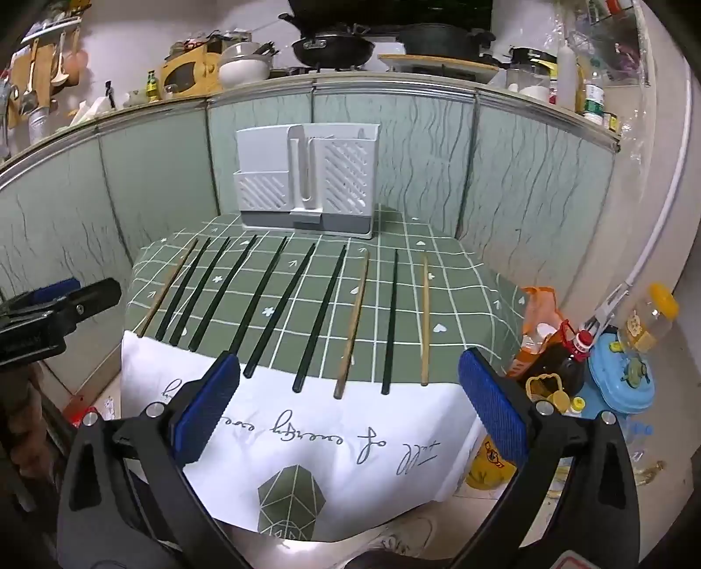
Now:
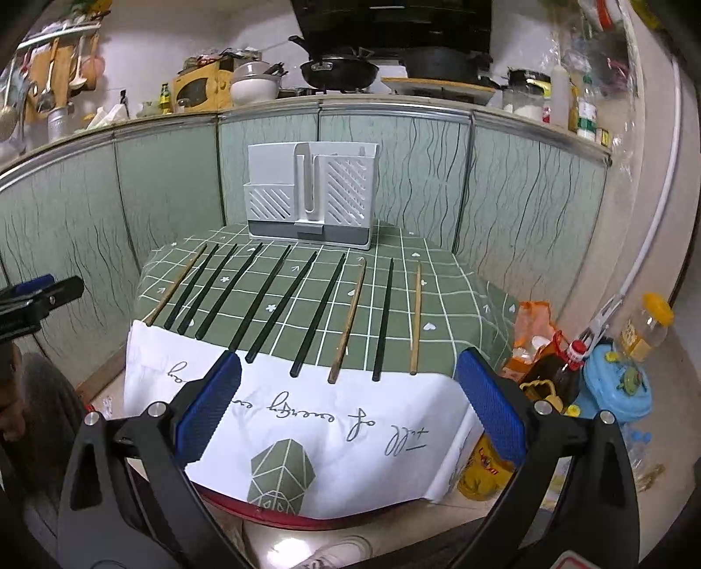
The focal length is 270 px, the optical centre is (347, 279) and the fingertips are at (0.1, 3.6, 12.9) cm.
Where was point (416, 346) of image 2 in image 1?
[426, 351]
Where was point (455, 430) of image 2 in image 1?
[464, 438]
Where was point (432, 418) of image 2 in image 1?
[443, 430]
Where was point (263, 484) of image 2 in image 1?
[272, 514]
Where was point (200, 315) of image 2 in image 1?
[193, 323]
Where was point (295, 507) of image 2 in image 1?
[307, 535]
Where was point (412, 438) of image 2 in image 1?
[423, 454]
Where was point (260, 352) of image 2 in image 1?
[259, 365]
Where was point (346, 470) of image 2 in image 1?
[357, 493]
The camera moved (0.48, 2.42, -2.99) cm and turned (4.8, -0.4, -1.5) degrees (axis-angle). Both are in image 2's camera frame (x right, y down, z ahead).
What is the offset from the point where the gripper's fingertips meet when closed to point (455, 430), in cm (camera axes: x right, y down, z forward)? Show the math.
Same point in image 1: (464, 438)
Lens distortion: too large to triangulate
Depth by eye ≈ 25.5 cm
Right of the camera ≈ 12.3 cm
Down from the camera ≈ 17.3 cm
Offset = (right, down, depth) − fingertips = (12.3, 17.3, 25.5) − (0.1, 3.6, 12.9) = (12.2, 13.7, 12.6) cm
Would closing now pinch that exact spot? no
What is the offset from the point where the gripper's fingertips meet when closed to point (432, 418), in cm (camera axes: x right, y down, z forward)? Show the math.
Same point in image 1: (443, 430)
Lens distortion: too large to triangulate
Depth by eye ≈ 22.5 cm
Right of the camera ≈ 8.1 cm
Down from the camera ≈ 13.3 cm
Offset = (right, down, depth) − fingertips = (8.1, 13.3, 22.5) − (0.1, 3.6, 12.9) = (8.0, 9.7, 9.6) cm
Would closing now pinch that exact spot? no
